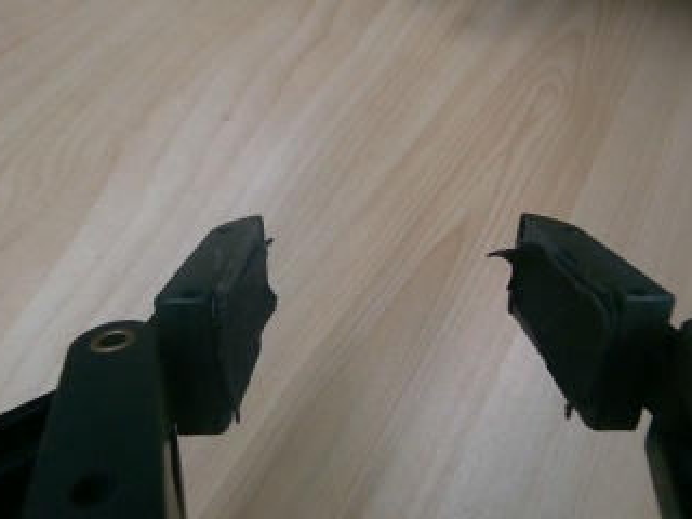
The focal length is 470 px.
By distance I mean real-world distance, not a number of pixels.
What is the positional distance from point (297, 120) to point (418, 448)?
14.6cm

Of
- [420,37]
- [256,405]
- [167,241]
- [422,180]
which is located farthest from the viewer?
[420,37]

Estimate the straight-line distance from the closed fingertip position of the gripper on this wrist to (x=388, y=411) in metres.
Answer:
0.083

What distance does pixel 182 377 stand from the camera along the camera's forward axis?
7.9 cm

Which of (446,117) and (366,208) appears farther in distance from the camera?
(446,117)

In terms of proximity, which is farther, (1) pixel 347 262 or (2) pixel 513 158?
(2) pixel 513 158

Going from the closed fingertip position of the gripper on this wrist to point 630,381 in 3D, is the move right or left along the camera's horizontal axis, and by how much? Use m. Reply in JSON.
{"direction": "right", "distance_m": 0.040}

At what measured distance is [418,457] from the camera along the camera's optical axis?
161mm

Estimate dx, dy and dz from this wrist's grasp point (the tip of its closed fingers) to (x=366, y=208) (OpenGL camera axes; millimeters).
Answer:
(1, 17, -90)

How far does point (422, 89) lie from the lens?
0.229 metres

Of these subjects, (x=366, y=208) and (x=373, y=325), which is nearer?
(x=373, y=325)

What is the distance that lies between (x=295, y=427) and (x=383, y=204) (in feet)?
0.313

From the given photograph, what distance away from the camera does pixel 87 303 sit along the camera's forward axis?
0.170m

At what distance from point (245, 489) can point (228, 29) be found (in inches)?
8.11

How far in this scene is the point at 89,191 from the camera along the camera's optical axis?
0.614 feet

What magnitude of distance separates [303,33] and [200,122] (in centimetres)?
7.5

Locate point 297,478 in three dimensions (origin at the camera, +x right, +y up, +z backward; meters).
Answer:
(-0.016, -0.072, -0.154)

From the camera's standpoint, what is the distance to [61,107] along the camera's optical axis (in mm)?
202

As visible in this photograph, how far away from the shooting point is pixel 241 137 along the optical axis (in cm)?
20.6

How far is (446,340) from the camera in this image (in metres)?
0.178

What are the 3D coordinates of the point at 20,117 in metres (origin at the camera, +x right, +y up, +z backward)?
(-0.136, 0.059, -0.198)

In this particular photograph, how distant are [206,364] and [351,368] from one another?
0.098 m

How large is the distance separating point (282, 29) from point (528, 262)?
192mm

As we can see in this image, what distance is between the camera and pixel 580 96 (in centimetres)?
24.0

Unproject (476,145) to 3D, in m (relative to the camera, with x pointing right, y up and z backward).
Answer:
(0.061, 0.053, -0.218)

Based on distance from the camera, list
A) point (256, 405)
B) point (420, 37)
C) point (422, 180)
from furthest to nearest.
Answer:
point (420, 37), point (422, 180), point (256, 405)

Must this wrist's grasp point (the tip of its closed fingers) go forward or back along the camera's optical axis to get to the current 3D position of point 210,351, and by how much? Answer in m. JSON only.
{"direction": "back", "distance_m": 0.030}
